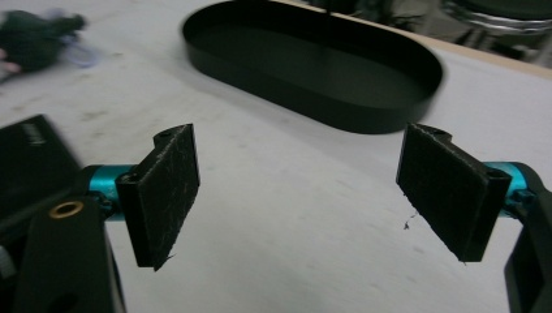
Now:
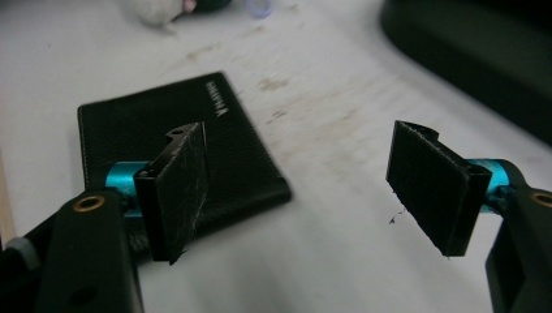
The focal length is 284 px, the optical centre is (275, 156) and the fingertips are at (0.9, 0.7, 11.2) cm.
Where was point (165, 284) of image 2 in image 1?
out of view
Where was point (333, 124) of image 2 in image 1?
[144, 132]
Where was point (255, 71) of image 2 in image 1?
[78, 108]
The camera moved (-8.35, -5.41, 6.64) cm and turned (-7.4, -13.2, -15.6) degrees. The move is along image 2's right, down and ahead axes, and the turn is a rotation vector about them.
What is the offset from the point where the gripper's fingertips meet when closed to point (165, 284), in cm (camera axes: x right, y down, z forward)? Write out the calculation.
Same point in image 1: out of view, so can't triangulate
Depth ~ 13.3 cm
Right of the camera = (x - centre x) * depth / focal length = (165 - 275) * 13.3 / 284 = -5.2 cm
Down from the camera = (y - centre y) * depth / focal length = (284 - 156) * 13.3 / 284 = 6.0 cm
From the fingertips = (right, down, depth) - fingertips = (-5.2, 6.0, 13.3) - (0.9, 0.7, 11.2) = (-6.1, 5.3, 2.1) cm
Is that point where the fingertips would close? no
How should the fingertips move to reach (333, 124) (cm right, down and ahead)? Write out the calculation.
Same point in image 1: (144, 132)
Lens distortion: small
Without the rotation = (144, 132) rotated by (7.4, 13.2, 15.6) degrees = (229, 73)
Parallax in x = 229 - 333 = -104 px
Pixels from centre = 229 - 275 = -46 px
Depth = (focal length * move right - pixels from centre * move ahead) / parallax = (284 * (-8.35) - (-46) * 6.64) / (-104) = (-2371.4 - (-305.44)) / (-104) = -2065.96 / (-104) = 19.9 cm
Right of the camera = (x - centre x) * depth / focal length = (333 - 275) * 19.9 / 284 = 4.1 cm
Down from the camera = (y - centre y) * depth / focal length = (124 - 156) * 19.9 / 284 = -2.2 cm
From the fingertips = (right, down, depth) - fingertips = (4.1, -2.2, 19.9) - (0.9, 0.7, 11.2) = (3.2, -2.9, 8.7) cm
Is that point where the fingertips would close? no
